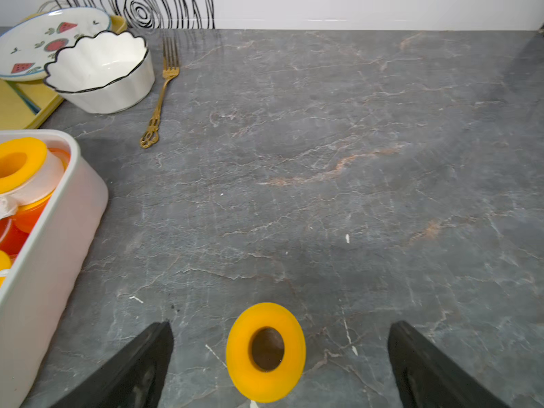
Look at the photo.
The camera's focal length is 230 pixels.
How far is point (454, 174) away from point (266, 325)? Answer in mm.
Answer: 255 millimetres
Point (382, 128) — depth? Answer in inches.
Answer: 11.6 inches
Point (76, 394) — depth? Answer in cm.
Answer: 6.1 centimetres
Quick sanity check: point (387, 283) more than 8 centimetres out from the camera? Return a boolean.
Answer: true
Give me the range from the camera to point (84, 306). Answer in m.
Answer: 0.214 metres
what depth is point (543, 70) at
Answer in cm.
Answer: 32.5 centimetres
